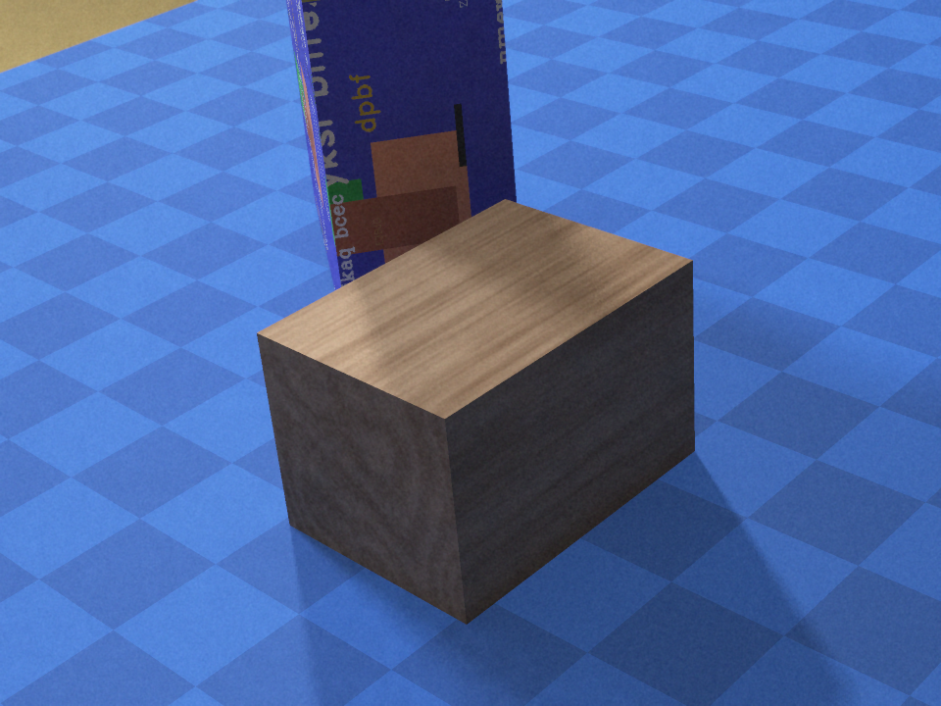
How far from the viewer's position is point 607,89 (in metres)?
0.459

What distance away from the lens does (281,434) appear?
0.278m

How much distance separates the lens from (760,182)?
0.397 metres

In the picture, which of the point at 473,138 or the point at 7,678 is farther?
the point at 473,138

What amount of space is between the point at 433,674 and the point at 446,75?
11.7 cm

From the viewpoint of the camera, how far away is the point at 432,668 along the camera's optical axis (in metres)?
0.254

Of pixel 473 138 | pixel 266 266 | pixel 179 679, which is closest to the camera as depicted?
pixel 179 679

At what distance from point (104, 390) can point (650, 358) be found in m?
0.124

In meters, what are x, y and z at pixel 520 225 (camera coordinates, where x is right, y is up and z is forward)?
(0.009, 0.024, 0.296)

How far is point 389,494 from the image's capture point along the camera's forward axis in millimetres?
261

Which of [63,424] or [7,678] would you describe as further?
[63,424]

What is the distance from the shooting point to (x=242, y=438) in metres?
0.316

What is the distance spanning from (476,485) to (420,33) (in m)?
0.095

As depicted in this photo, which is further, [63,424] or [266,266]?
[266,266]

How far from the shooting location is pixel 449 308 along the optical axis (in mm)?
271

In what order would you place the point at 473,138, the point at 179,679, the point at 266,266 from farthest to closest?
the point at 266,266 → the point at 473,138 → the point at 179,679

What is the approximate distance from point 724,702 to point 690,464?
63 millimetres

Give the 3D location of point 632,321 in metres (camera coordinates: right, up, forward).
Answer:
(0.028, 0.005, 0.271)

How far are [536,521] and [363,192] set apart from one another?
82 mm

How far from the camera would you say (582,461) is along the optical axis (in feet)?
0.894

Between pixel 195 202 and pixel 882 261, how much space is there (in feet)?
0.575

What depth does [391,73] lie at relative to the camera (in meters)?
0.303

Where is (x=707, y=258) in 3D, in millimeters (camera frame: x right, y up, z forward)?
(54, 22, 365)
